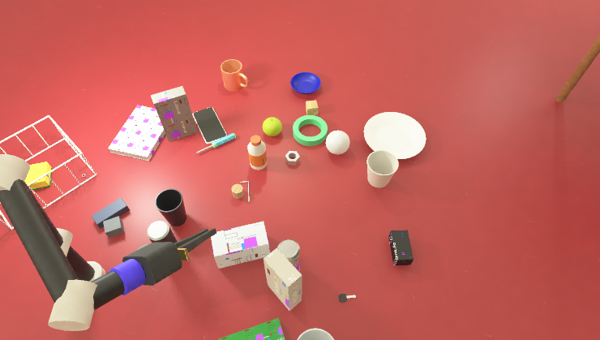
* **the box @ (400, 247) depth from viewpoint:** 107 centimeters.
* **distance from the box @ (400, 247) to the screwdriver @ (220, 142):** 63 centimeters.
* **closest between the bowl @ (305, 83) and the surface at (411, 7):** The bowl @ (305, 83).
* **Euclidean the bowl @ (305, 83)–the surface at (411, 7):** 66 centimeters.
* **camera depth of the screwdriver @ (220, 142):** 129 centimeters.
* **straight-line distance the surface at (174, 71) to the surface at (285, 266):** 94 centimeters.
